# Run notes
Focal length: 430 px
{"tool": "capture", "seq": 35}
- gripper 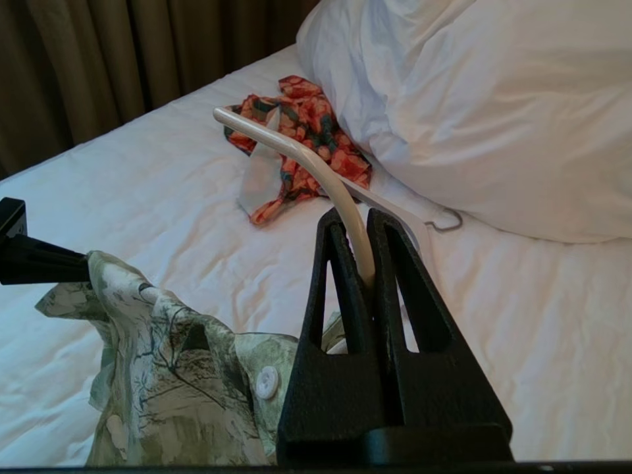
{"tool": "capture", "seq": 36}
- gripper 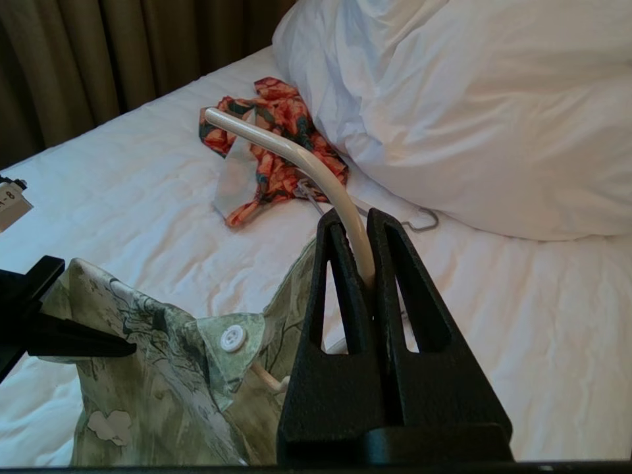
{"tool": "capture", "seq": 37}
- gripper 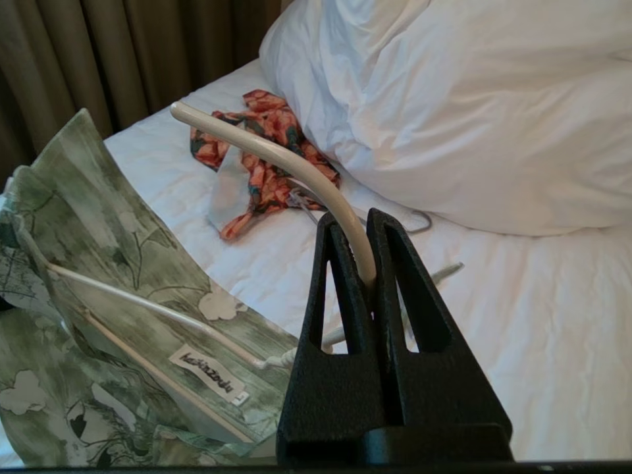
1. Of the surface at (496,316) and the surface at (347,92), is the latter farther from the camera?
Yes
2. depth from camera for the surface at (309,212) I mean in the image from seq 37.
85.2 cm
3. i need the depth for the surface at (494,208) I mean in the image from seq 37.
82.7 cm
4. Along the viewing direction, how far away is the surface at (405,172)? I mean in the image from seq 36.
81.8 cm
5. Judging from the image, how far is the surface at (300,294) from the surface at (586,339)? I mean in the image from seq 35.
48.6 cm
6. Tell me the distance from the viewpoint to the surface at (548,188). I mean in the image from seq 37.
80.4 cm
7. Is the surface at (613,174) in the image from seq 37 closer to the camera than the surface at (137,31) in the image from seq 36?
Yes
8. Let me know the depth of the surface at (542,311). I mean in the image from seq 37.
72.7 cm
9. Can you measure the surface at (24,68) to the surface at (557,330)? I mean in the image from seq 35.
168.3 cm
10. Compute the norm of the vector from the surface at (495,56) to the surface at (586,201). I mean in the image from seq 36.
33.5 cm
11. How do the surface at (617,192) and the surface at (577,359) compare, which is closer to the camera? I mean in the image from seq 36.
The surface at (577,359)
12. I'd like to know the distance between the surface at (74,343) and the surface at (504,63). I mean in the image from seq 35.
83.4 cm
